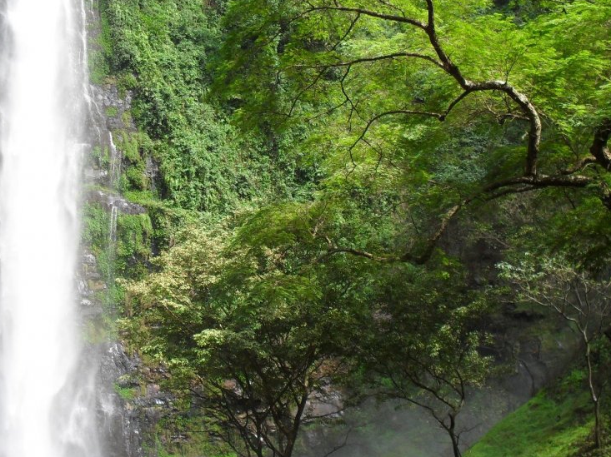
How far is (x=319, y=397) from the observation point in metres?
23.4

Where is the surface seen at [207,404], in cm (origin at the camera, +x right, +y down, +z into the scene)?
(-199, 357, 1566)

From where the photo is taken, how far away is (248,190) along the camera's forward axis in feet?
93.3

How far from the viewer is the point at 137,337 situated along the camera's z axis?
16.4 metres

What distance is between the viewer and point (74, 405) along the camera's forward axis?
71.7 feet

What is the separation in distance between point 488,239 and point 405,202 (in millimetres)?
10856

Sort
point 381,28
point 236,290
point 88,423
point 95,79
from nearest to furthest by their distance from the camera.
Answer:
1. point 381,28
2. point 236,290
3. point 88,423
4. point 95,79

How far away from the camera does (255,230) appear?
10127 millimetres

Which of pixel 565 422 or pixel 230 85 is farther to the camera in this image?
pixel 565 422

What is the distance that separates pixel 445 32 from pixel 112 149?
19.0 metres

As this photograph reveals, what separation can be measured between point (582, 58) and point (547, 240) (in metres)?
2.78

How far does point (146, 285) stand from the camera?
15295 millimetres

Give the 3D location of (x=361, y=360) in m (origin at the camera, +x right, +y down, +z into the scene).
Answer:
(1.00, 2.39, 14.12)

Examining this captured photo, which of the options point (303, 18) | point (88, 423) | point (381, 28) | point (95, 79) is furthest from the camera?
point (95, 79)

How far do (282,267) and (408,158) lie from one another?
4483 mm

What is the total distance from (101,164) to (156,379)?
24.4 feet

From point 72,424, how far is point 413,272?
1187 cm

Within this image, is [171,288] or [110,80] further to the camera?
[110,80]

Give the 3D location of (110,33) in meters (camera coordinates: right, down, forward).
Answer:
(-7.14, -7.13, 28.20)

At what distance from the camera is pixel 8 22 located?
25.9 metres

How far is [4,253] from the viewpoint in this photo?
23046 millimetres

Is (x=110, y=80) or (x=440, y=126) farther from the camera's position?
(x=110, y=80)

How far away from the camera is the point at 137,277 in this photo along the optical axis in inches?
957
